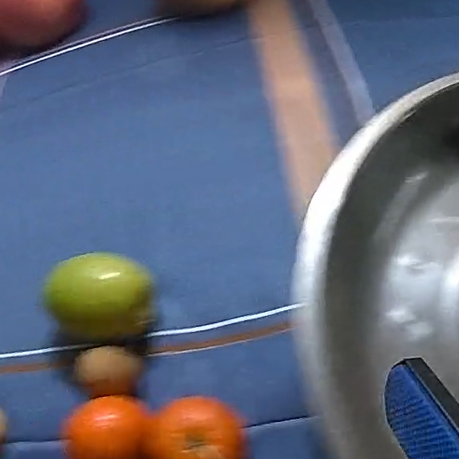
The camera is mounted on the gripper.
The green fruit seen at [98, 297] less wide than 70 mm?

Yes.

Report the depth value at the green fruit seen at [98, 297].

196 mm.

